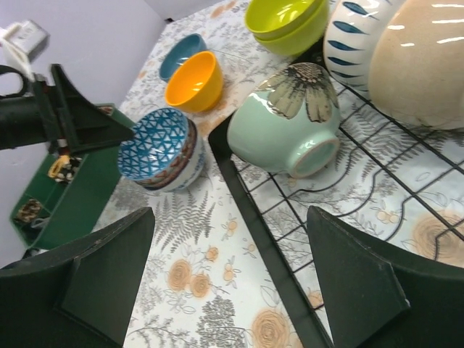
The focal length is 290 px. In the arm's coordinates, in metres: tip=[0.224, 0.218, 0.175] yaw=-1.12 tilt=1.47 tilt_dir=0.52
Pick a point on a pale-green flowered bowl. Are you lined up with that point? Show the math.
Pale-green flowered bowl: pixel (283, 133)
Going straight down, the gripper lands at: (332, 277)
Gap right in the image: about 0.009 m, ignoring height (the point only appears left of the landing spot because of the viewpoint)
Gap up in the image: about 0.097 m
Image right, in the arm's axes = (cos(yaw), sin(yaw)) = (cos(-1.12), sin(-1.12)) = (0.436, -0.900)
Image up, in the arm's axes = (-sin(yaw), cos(yaw)) = (0.900, 0.436)
Move = gap right * image right + gap up * image up = 0.009 * (0.436, -0.900) + 0.097 * (0.900, 0.436) = (0.091, 0.034) m
New position = tip + move = (0.224, 0.218) + (0.091, 0.034) = (0.315, 0.252) m
Distance to move = sqrt(0.091^2 + 0.034^2) = 0.097 m
Lined up (within 0.02 m)? 0.097 >= 0.02, so no
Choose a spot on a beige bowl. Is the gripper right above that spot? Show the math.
Beige bowl: pixel (424, 65)
Going straight down, the gripper lands at: (332, 277)
Gap right in the image: about 0.115 m
Gap up in the image: about 0.098 m
Image right, in the arm's axes = (cos(yaw), sin(yaw)) = (cos(-1.12), sin(-1.12)) = (0.436, -0.900)
Image up, in the arm's axes = (-sin(yaw), cos(yaw)) = (0.900, 0.436)
Move = gap right * image right + gap up * image up = 0.115 * (0.436, -0.900) + 0.098 * (0.900, 0.436) = (0.138, -0.061) m
New position = tip + move = (0.224, 0.218) + (0.138, -0.061) = (0.362, 0.157) m
Distance to move = sqrt(0.138^2 + (-0.061)^2) = 0.151 m
Lined up (within 0.02 m)? 0.151 >= 0.02, so no
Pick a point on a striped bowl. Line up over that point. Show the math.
Striped bowl: pixel (362, 30)
Going straight down, the gripper lands at: (332, 277)
Gap right in the image: about 0.092 m
Gap up in the image: about 0.163 m
Image right, in the arm's axes = (cos(yaw), sin(yaw)) = (cos(-1.12), sin(-1.12)) = (0.436, -0.900)
Image up, in the arm's axes = (-sin(yaw), cos(yaw)) = (0.900, 0.436)
Move = gap right * image right + gap up * image up = 0.092 * (0.436, -0.900) + 0.163 * (0.900, 0.436) = (0.187, -0.012) m
New position = tip + move = (0.224, 0.218) + (0.187, -0.012) = (0.411, 0.206) m
Distance to move = sqrt(0.187^2 + (-0.012)^2) = 0.187 m
Lined up before the move (within 0.02 m)? 0.187 >= 0.02, so no
